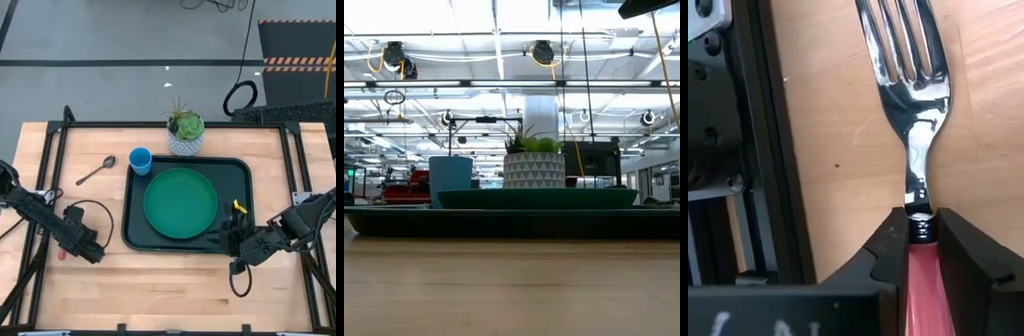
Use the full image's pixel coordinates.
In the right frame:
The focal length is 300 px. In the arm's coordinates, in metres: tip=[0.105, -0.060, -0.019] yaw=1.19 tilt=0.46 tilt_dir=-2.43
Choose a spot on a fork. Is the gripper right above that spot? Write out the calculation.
Fork: at (912, 140)
Going straight down, the gripper lands at: (921, 221)
Gap right in the picture ≈ -0.001 m
Gap up in the picture ≈ 0.030 m
Picture right, in the arm's axes = (cos(yaw), sin(yaw)) = (cos(1.19), sin(1.19)) = (0.372, 0.928)
Picture up, in the arm's axes = (-sin(yaw), cos(yaw)) = (-0.928, 0.372)
Move = gap right × picture right + gap up × picture up = -0.001 × (0.372, 0.928) + 0.030 × (-0.928, 0.372) = (-0.028, 0.010) m
New position = tip + move = (0.105, -0.060) + (-0.028, 0.010) = (0.077, -0.050) m
Length of the move = √((-0.028)² + 0.010²) = 0.030 m
Lined up (within 0.02 m)? 0.030 ≥ 0.02, so no
